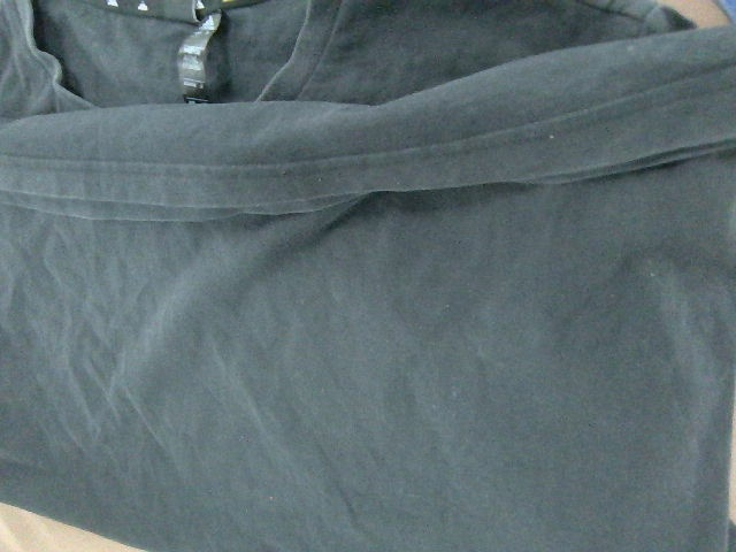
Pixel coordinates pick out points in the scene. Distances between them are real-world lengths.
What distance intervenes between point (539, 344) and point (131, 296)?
0.779ft

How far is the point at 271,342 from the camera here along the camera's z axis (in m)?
0.295

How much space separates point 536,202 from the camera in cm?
23.5

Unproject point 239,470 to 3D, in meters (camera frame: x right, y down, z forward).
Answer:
(-0.077, 0.117, 0.317)

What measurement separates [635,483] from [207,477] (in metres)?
0.238

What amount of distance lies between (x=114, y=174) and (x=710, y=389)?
0.314 metres

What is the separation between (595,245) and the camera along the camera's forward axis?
0.755ft

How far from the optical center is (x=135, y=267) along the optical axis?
12.56 inches

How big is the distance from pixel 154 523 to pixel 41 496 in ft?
0.334

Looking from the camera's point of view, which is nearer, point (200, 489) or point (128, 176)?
point (128, 176)

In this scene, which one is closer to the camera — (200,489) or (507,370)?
(507,370)

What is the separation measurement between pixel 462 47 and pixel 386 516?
0.240 meters

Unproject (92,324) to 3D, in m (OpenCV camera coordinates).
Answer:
(-0.177, 0.032, 0.340)

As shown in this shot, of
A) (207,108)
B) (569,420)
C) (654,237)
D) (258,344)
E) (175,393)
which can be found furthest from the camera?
(175,393)

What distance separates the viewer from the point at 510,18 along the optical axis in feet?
0.740

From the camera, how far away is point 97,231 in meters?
0.324

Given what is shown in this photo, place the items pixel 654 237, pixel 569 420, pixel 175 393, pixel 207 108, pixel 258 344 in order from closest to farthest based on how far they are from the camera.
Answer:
pixel 654 237 < pixel 569 420 < pixel 207 108 < pixel 258 344 < pixel 175 393

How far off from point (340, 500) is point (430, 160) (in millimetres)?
191

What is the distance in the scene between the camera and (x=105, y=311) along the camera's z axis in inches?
13.13

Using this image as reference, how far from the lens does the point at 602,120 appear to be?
214 millimetres

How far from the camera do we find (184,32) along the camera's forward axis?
280mm

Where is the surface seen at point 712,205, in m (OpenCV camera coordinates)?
(0.138, -0.028, 0.213)

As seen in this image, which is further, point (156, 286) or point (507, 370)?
point (156, 286)
